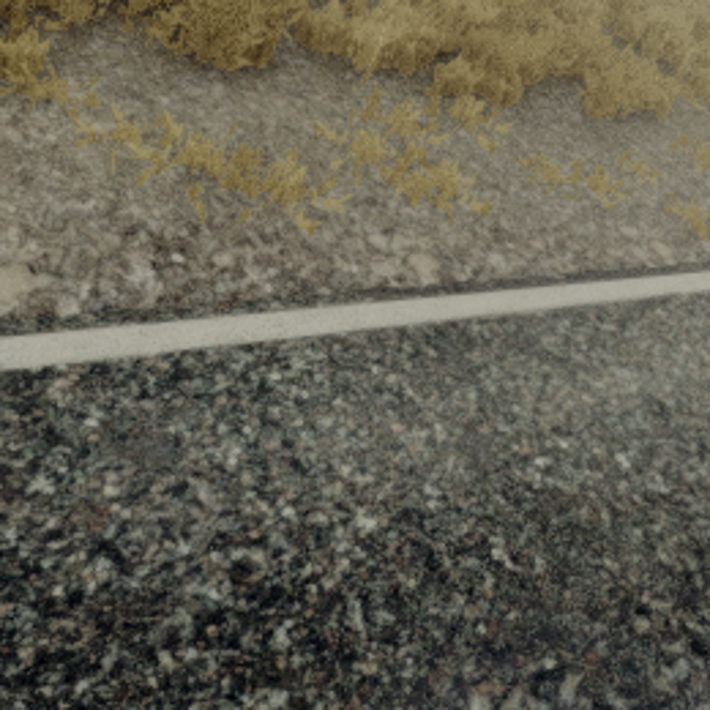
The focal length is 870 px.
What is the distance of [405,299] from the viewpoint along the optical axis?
453cm

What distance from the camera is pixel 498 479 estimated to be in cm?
390

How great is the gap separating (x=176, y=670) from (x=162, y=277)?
70.5 inches

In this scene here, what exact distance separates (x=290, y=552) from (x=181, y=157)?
227cm

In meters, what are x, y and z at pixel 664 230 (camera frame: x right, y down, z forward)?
(2.24, -0.88, 6.03)

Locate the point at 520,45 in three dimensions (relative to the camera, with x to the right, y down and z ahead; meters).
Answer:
(1.26, -2.39, 6.38)

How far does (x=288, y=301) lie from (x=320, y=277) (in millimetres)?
326

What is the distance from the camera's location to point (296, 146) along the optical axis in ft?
16.6

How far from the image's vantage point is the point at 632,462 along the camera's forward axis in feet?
13.8

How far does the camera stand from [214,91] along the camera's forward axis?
532 cm

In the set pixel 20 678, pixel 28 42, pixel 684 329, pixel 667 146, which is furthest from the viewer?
pixel 667 146

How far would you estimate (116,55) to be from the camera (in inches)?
205

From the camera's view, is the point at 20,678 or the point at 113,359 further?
the point at 113,359

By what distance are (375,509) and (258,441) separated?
0.52 m

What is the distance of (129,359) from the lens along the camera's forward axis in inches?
149

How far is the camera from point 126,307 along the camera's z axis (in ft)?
13.4

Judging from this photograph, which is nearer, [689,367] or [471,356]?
[471,356]

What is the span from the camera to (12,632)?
302 centimetres

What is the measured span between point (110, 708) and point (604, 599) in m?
1.80

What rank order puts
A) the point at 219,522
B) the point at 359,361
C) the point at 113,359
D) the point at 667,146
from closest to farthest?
the point at 219,522
the point at 113,359
the point at 359,361
the point at 667,146

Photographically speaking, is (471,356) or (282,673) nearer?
(282,673)

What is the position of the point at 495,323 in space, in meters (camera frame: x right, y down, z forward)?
(0.74, -0.17, 4.59)

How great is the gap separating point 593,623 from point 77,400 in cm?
211
